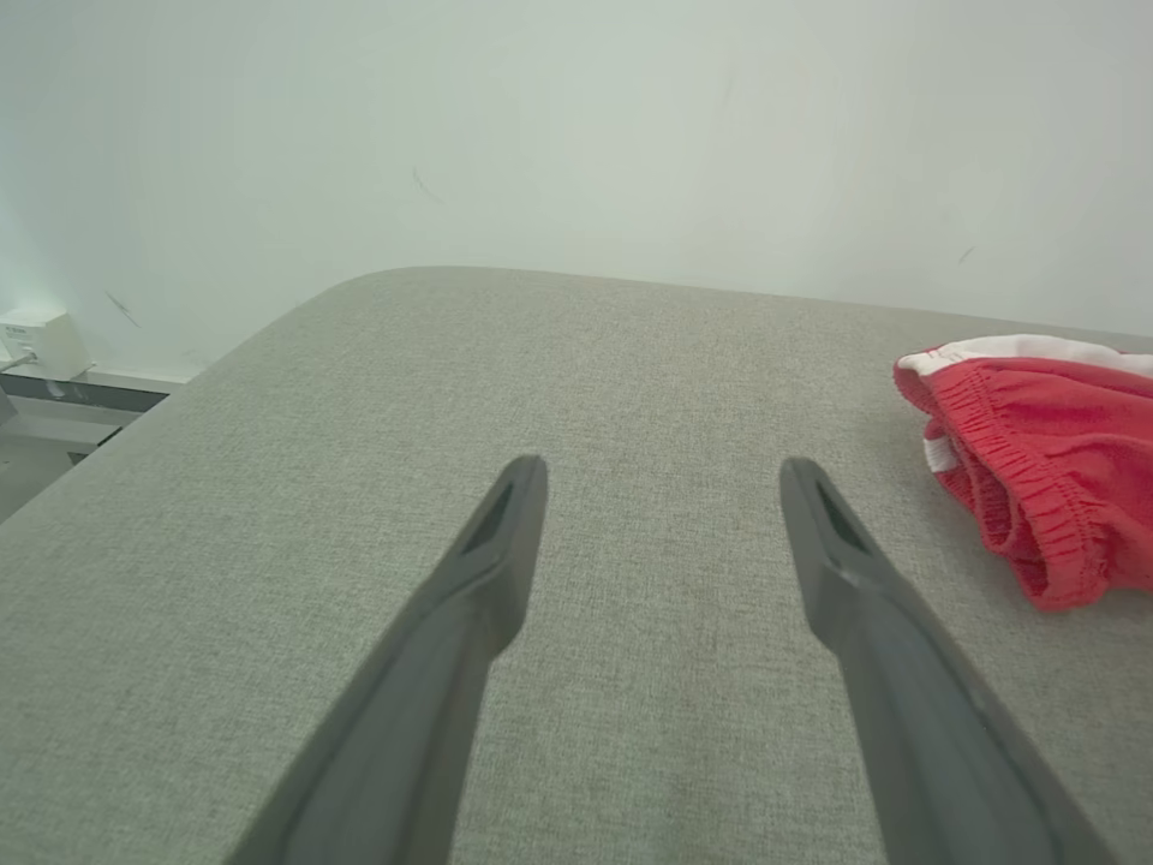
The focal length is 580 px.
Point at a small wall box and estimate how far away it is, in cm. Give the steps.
Position in the image: (41, 339)
Edges: (26, 308), (60, 379)
Size in pixels = √((60 - 26)² + (379 - 308)²) = 79 px
Real size ≈ 10.6 cm
Depth = focal length · real size / size in pixels = 580 · 10.6 / 79 = 77.8 cm
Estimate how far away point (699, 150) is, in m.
0.578
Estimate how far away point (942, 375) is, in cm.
23.0
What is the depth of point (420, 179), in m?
0.623
